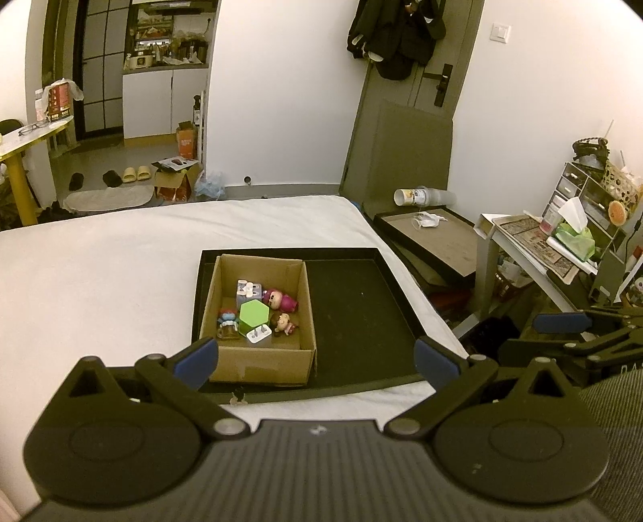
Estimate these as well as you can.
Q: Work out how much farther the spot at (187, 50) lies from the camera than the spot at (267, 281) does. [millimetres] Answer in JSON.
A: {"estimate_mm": 1502}
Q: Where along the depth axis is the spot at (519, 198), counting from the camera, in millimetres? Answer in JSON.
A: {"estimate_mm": 838}
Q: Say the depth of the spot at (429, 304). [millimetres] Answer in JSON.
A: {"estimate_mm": 627}
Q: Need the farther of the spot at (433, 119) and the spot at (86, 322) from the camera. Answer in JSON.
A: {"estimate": "spot at (433, 119)"}
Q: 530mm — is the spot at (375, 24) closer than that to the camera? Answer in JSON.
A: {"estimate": false}
